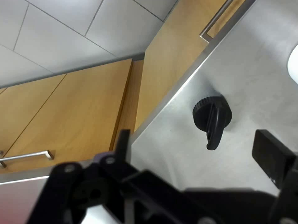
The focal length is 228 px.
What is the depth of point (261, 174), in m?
0.531
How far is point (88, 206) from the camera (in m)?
0.113
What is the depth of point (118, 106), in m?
0.789
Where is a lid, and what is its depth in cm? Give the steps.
Location: (212, 120)
Endpoints: (203, 98), (222, 134)
Size in pixels = sqrt((222 - 203)**2 + (134 - 98)**2) = 41 px
Real size ~ 7.3 cm
Distance from the camera = focal length * real size / size in pixels = 228 * 7.3 / 41 = 40.6 cm
